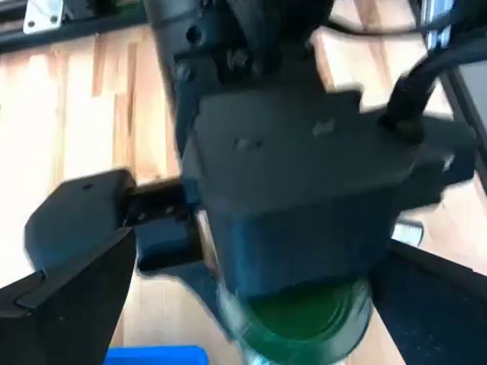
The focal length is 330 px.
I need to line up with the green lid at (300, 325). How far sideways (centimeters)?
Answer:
right 1.2
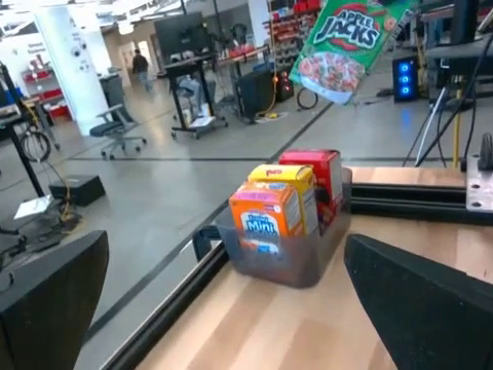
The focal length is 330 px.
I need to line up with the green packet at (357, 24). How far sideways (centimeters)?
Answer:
right 15.2
